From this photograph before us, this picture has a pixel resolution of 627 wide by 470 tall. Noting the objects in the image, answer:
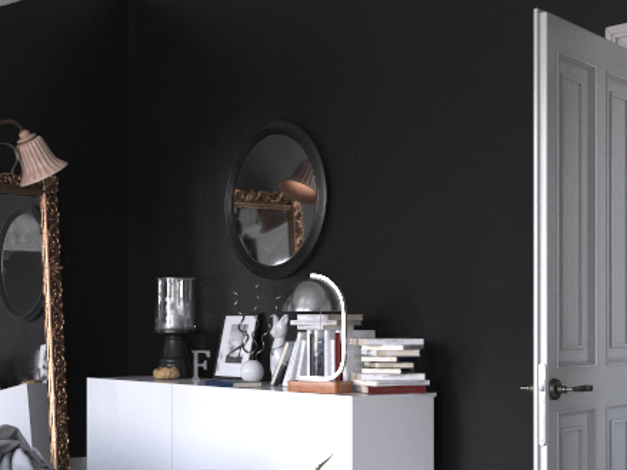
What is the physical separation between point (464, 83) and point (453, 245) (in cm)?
80

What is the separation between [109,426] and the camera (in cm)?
753

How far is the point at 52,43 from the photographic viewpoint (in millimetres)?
8332

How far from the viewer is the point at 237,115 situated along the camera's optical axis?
7.78m

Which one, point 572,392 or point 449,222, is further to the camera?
point 449,222

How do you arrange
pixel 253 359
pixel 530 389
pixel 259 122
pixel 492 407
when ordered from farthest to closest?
1. pixel 259 122
2. pixel 253 359
3. pixel 492 407
4. pixel 530 389

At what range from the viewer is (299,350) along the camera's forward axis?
6.74 meters

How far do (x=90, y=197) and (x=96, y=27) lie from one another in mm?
1150

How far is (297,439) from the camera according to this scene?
623 cm

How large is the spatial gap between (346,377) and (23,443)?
171 centimetres

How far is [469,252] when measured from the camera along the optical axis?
20.8 ft

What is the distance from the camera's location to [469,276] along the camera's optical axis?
6.32 m

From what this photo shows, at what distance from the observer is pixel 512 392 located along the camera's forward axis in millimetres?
6086

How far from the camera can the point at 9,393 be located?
25.6 feet

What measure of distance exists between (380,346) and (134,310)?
9.09ft

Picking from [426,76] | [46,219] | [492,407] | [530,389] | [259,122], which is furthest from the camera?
[46,219]

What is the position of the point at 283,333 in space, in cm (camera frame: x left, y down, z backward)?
(16, 54, -689)

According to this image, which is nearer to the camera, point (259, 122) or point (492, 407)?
point (492, 407)

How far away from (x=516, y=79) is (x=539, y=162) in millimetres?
1512

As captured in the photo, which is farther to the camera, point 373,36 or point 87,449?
point 87,449

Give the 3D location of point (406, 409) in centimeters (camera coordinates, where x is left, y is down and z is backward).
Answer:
(-45, 85, -619)

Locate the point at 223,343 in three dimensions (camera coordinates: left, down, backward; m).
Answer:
(0.55, 0.66, -7.68)

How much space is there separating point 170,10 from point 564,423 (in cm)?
455
